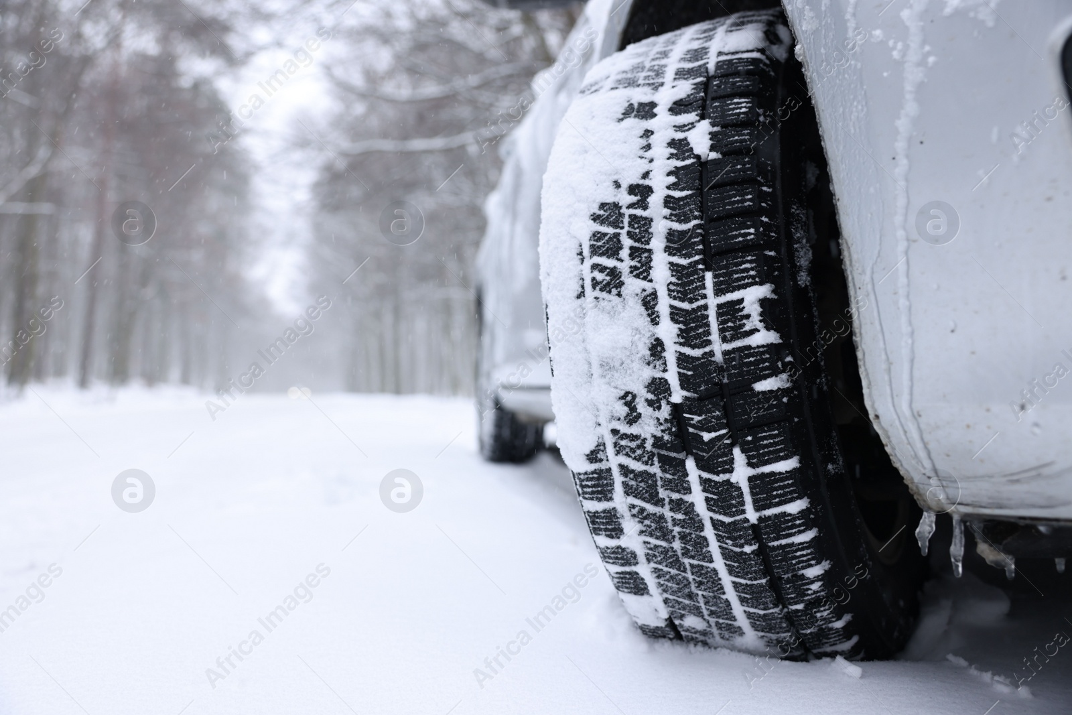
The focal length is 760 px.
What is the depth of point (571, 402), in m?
0.764
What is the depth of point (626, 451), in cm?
73.6
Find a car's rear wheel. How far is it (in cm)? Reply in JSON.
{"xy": [717, 355], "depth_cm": 68.4}
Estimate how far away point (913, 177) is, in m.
0.588
